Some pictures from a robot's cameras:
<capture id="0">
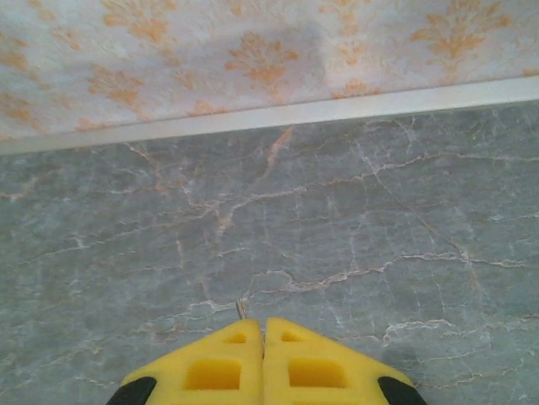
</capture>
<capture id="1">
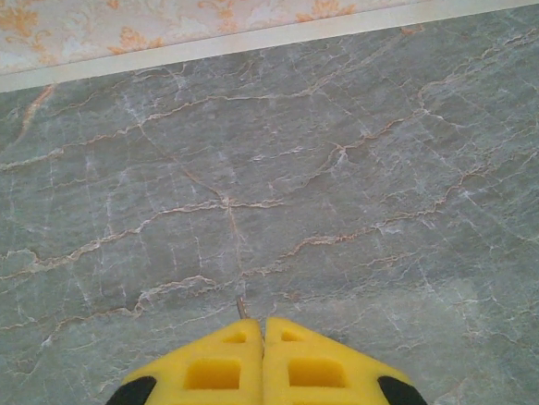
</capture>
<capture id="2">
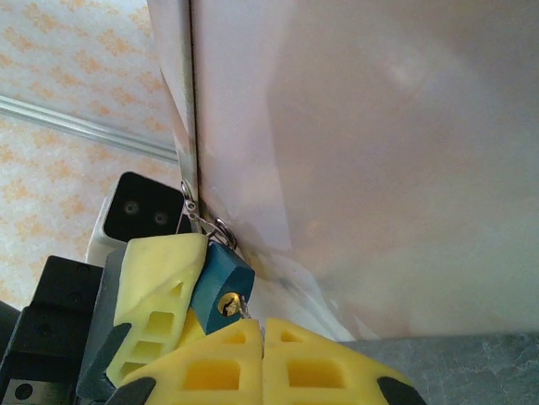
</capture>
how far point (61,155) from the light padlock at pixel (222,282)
roughly 0.865 m
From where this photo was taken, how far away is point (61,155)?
Looks like 0.826 m.
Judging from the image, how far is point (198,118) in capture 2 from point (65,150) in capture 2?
About 0.872 m apart.
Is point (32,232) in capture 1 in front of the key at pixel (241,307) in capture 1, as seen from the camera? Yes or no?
No.
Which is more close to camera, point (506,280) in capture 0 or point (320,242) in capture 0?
That's point (506,280) in capture 0.
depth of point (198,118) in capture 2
The camera is 0.098 m from point (198,118) in capture 2.
